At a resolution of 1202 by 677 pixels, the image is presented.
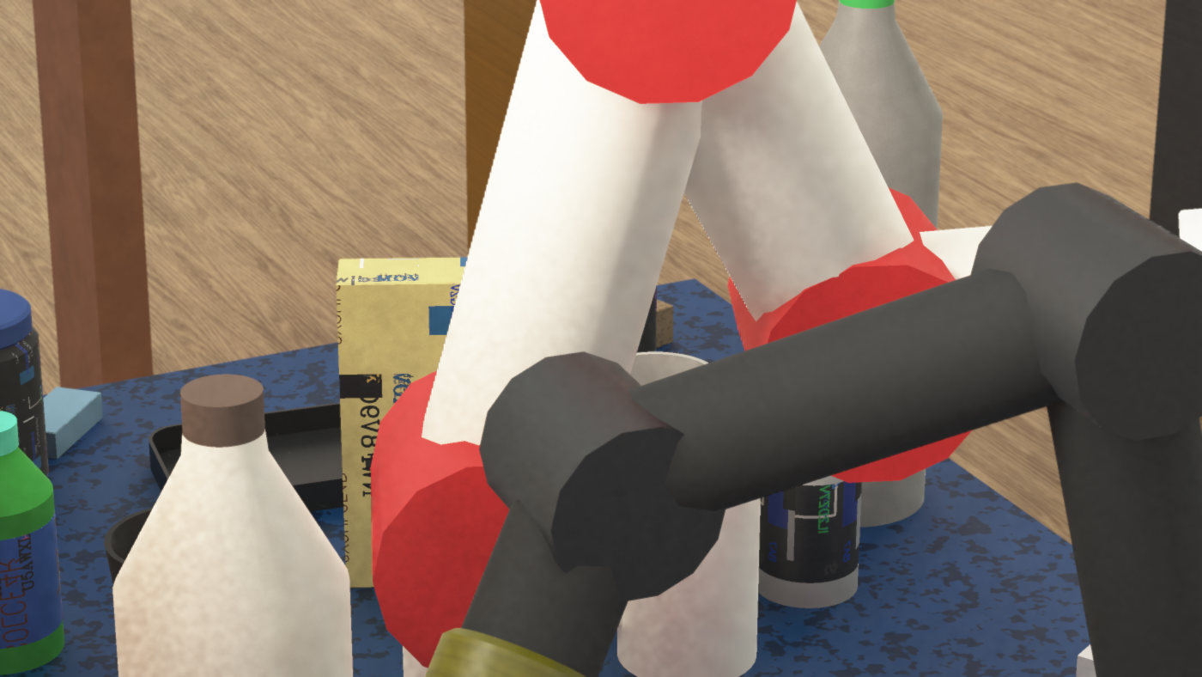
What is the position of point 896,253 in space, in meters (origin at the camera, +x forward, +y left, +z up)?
(1.273, -0.127, 0.036)

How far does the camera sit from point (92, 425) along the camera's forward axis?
1.808 metres

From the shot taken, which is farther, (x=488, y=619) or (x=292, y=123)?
(x=292, y=123)

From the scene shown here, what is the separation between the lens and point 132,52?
3156mm

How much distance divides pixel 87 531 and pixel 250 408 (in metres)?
0.630

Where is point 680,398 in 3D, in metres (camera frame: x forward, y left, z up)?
(1.018, -0.027, -0.020)

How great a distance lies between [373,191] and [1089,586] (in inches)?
128.24

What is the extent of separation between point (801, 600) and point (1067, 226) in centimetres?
63.8

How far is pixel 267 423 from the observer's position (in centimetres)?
178.7

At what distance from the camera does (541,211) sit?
3.916 ft

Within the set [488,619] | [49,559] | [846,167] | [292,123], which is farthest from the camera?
[292,123]

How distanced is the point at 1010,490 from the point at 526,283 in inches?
86.07

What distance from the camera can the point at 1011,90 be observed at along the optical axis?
15.334 feet

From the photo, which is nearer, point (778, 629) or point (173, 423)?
point (778, 629)

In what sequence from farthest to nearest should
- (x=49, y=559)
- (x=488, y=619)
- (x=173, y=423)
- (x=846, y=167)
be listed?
(x=173, y=423) > (x=49, y=559) > (x=846, y=167) > (x=488, y=619)

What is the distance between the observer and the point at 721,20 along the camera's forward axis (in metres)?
1.146

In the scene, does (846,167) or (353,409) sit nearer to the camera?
(846,167)

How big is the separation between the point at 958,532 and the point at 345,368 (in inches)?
14.45

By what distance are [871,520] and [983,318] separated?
2.335ft

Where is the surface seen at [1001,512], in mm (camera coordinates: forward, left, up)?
(1703, -229, -99)

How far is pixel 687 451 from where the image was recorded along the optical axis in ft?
3.318

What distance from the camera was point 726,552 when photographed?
1.490 m

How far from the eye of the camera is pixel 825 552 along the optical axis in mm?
1582
